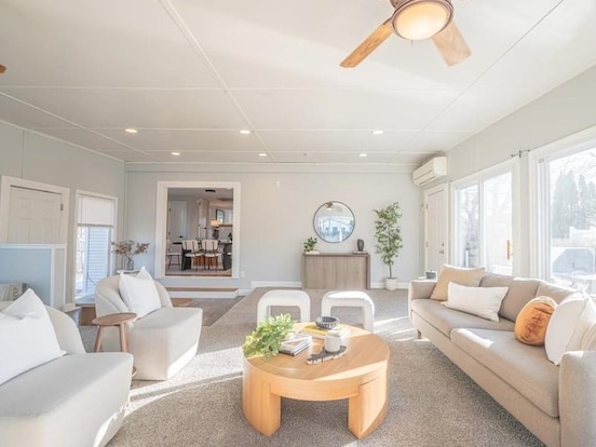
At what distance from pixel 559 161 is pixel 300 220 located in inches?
179

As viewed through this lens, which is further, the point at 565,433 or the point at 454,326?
the point at 454,326

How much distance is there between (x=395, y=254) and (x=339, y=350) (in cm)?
469

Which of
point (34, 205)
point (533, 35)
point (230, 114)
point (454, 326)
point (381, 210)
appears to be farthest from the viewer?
point (381, 210)

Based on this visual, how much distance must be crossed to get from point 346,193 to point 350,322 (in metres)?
3.18

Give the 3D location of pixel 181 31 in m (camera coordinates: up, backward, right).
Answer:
(1.39, -2.33, -0.83)

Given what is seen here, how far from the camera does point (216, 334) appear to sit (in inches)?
151

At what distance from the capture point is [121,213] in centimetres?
672

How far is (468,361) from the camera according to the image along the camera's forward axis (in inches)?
91.9

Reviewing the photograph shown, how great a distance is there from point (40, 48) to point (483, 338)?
4.13m

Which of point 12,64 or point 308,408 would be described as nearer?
point 308,408

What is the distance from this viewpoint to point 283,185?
6749 mm

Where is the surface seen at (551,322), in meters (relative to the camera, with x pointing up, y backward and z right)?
(-0.66, -2.00, 1.70)

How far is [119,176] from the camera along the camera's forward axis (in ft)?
21.7

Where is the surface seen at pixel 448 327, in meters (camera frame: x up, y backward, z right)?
(-0.92, -2.70, 1.34)

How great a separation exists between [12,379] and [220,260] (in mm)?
9493

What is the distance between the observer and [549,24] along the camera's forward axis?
2062 mm

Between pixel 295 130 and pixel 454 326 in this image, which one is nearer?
pixel 454 326

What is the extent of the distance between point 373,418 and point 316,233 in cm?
488

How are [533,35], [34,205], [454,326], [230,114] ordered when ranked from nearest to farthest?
[533,35] → [454,326] → [230,114] → [34,205]

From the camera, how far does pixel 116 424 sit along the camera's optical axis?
6.29 feet

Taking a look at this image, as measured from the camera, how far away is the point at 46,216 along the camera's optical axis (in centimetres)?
497

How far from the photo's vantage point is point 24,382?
167 centimetres
